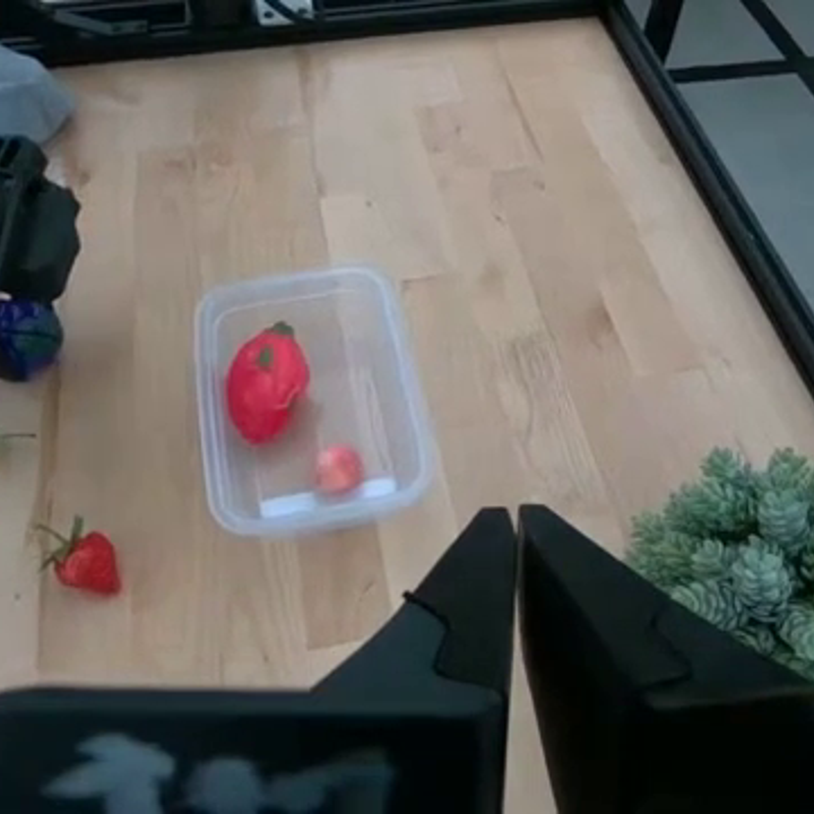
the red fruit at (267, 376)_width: 4.5 cm.
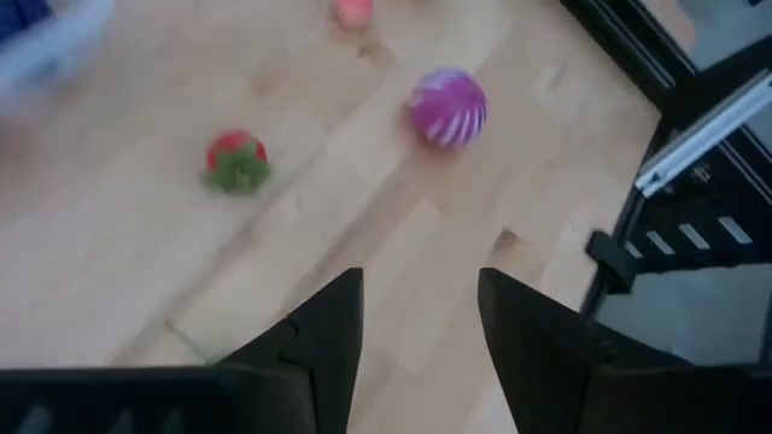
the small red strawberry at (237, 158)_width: 3.1 cm.
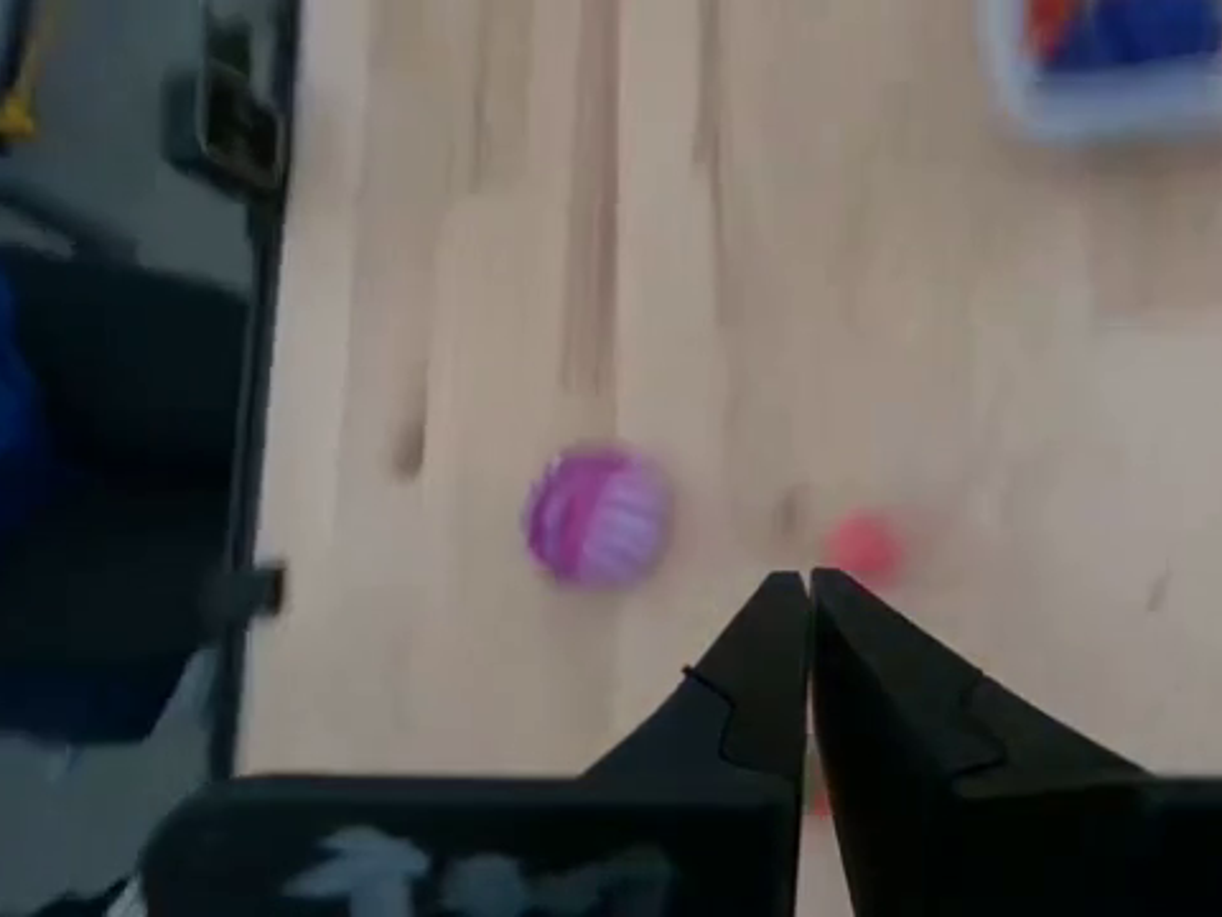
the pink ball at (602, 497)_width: 5.2 cm.
